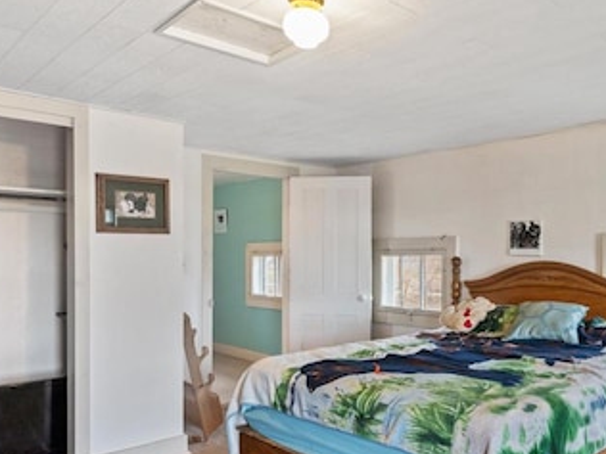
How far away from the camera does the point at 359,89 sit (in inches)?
126

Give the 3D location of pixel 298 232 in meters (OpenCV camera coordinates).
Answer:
(-0.01, 0.06, 5.28)

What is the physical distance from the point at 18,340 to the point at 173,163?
1.58 metres

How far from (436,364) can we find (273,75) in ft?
5.65

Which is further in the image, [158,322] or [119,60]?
[158,322]

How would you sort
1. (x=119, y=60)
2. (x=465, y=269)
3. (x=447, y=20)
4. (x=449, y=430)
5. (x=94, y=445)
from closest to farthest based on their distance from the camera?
(x=449, y=430)
(x=447, y=20)
(x=119, y=60)
(x=94, y=445)
(x=465, y=269)

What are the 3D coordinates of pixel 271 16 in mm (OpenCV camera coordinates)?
(-105, -834, 2332)

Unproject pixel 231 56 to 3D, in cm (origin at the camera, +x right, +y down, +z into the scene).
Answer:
(-31, -80, 278)

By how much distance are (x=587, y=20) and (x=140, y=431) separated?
11.7 ft

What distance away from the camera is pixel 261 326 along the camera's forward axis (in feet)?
23.6

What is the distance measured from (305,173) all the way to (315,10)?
3.69 metres

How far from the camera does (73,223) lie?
3.76 m

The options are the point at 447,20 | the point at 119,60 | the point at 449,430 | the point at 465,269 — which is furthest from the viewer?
the point at 465,269

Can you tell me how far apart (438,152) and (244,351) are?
4.01 metres

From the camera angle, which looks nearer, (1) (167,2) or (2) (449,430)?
(2) (449,430)

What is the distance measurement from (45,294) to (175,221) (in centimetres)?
104

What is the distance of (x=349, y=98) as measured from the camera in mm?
3389

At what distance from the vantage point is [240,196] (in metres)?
7.63

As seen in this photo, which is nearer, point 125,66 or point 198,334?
point 125,66

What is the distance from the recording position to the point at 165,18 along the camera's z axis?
241 cm

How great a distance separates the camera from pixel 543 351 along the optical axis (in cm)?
296

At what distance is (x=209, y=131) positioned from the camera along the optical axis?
437 cm

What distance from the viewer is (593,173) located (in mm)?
3706
